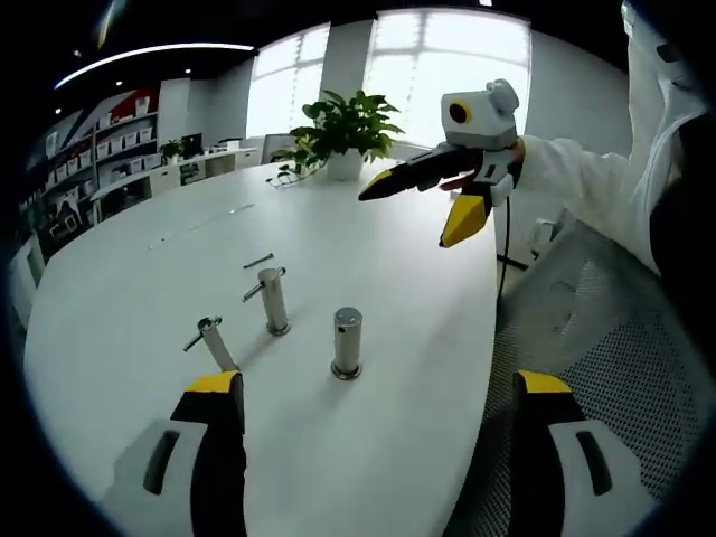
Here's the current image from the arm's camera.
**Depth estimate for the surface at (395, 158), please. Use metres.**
roughly 2.337 metres

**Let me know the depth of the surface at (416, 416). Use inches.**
roughly 6.5 inches

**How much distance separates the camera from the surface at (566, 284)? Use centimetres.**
roughly 20.2 centimetres

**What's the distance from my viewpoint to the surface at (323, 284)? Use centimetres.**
roughly 29.8 centimetres

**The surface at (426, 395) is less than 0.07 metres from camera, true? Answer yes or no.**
no

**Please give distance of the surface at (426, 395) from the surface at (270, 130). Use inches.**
roughly 159.2 inches

